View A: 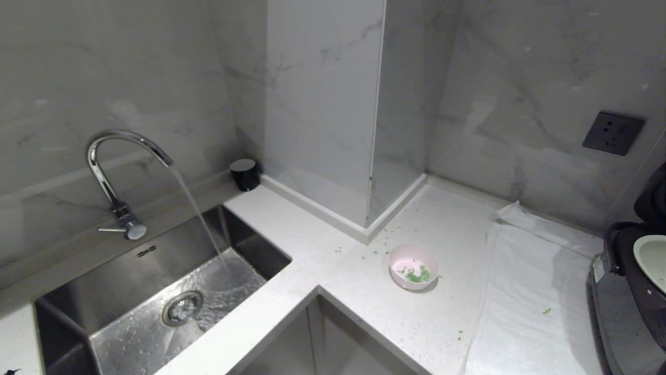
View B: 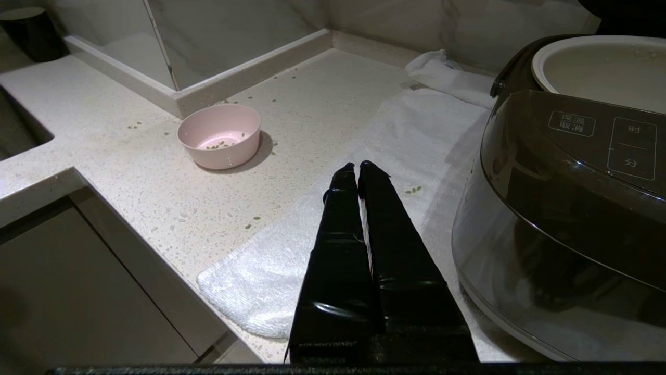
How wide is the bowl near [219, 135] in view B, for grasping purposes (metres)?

0.120 meters

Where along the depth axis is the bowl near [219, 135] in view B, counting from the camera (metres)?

0.536 meters

